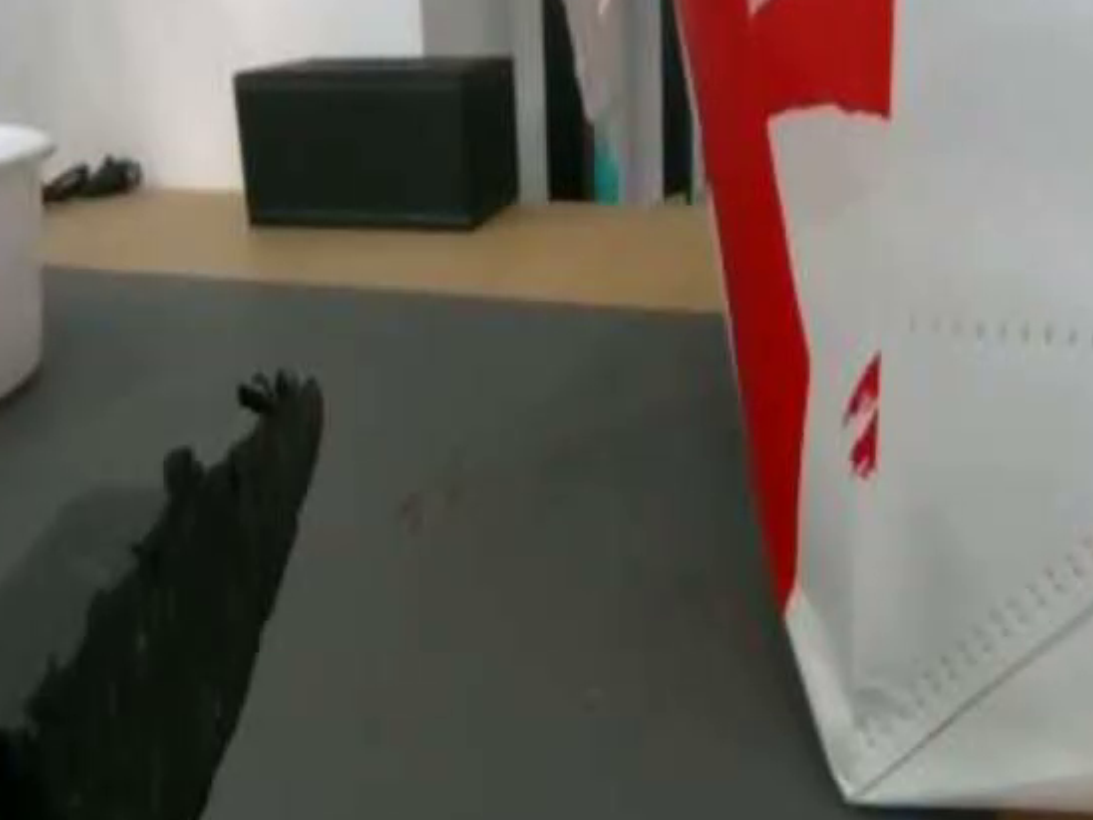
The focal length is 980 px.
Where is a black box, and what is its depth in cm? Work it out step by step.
Pixel: (354, 140)
Endpoints: (242, 143), (515, 143)
Apparent size = 515 - 242 = 273 px
True size: about 22.4 cm
Depth = focal length * true size / apparent size = 980 * 22.4 / 273 = 80.4 cm
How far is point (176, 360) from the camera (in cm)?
58.7
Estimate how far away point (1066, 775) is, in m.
0.246
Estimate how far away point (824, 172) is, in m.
0.234
